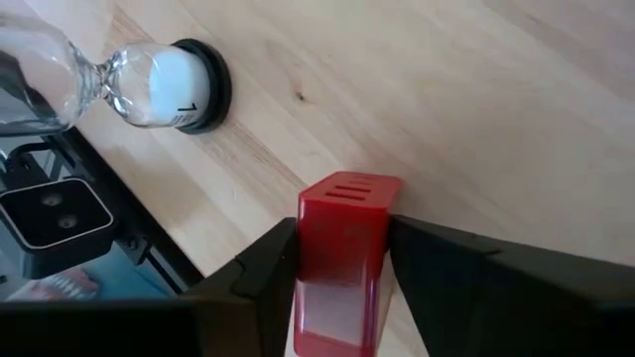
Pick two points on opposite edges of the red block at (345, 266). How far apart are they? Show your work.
Actual size ≈ 2.4 cm
Endpoints: (300, 261), (382, 270)
Size in pixels = √((382 − 300)² + (270 − 261)²) = 82 px
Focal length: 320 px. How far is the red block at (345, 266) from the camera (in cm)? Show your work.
Distance = focal length × actual size ÷ size in pixels = 320 × 2.4 ÷ 82 = 9.4 cm
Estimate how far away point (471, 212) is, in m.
0.118
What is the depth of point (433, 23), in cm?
11.2
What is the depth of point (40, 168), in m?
0.208
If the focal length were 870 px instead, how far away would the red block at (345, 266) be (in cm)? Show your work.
Distance = focal length × actual size ÷ size in pixels = 870 × 2.4 ÷ 82 = 25.5 cm
